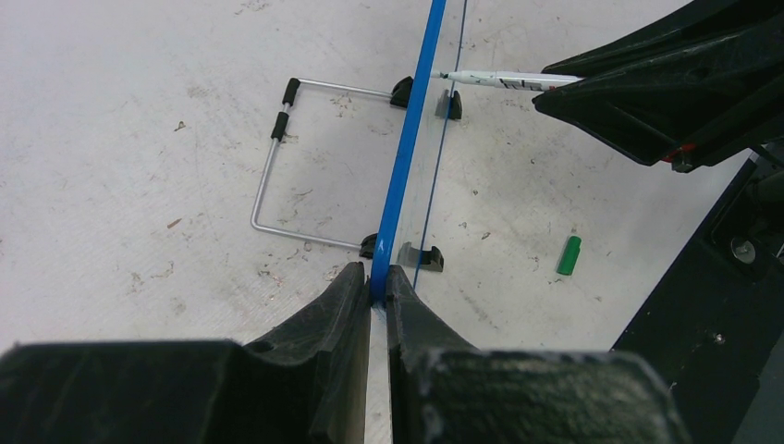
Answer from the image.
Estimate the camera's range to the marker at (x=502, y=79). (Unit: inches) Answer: 9.6 in.
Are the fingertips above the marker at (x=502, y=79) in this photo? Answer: No.
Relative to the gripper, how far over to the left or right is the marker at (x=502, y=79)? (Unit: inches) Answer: Right 2.8 in.
